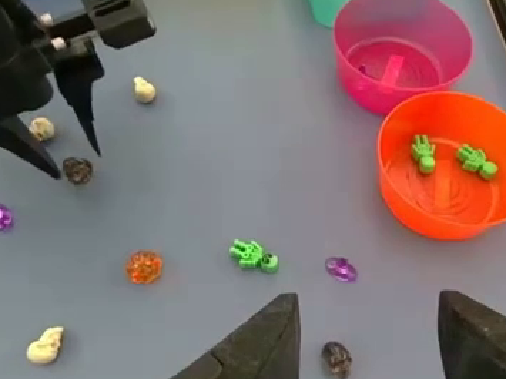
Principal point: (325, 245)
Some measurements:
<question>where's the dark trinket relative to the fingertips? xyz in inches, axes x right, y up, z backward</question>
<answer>(-0.1, -2.3, -7.4)</answer>
